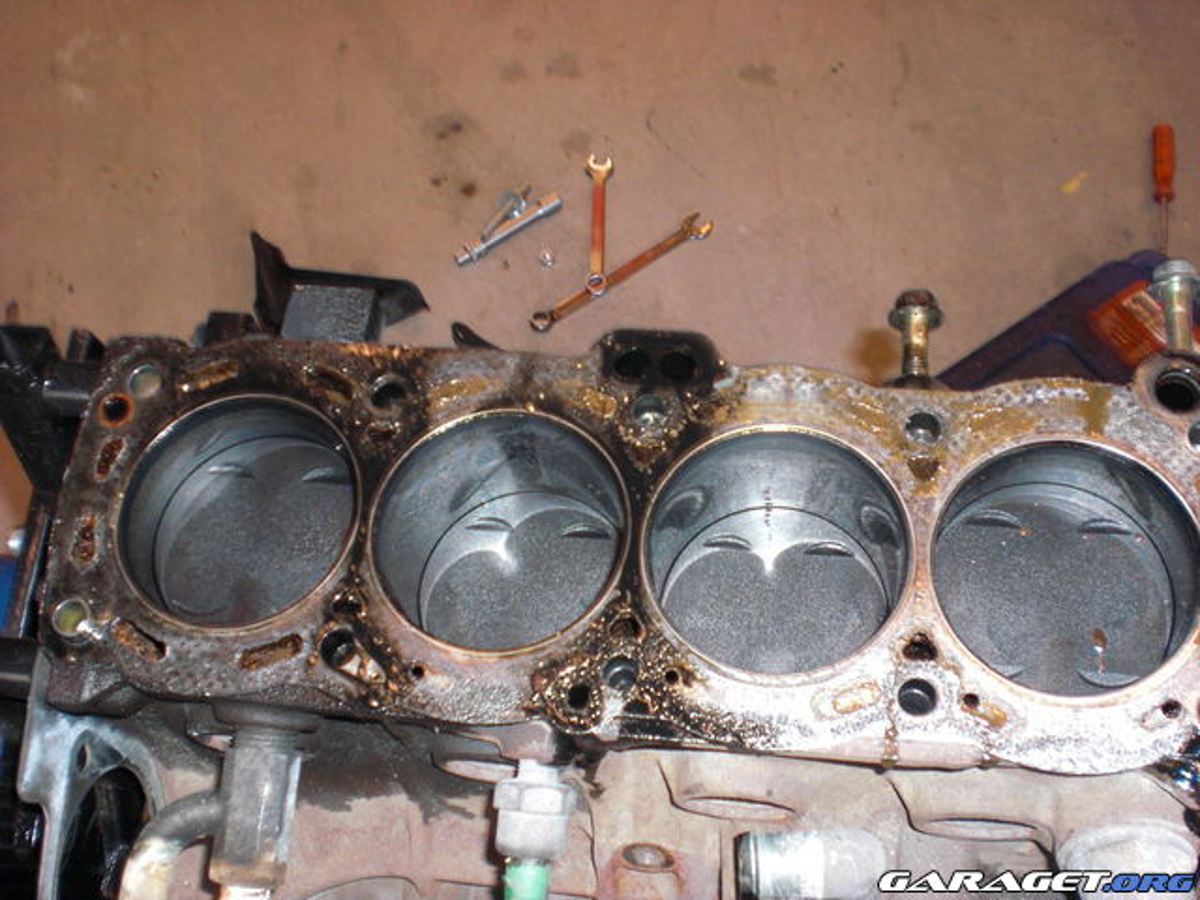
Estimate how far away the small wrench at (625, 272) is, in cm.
103.0
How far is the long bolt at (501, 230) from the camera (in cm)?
108.8
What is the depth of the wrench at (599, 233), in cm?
104.7
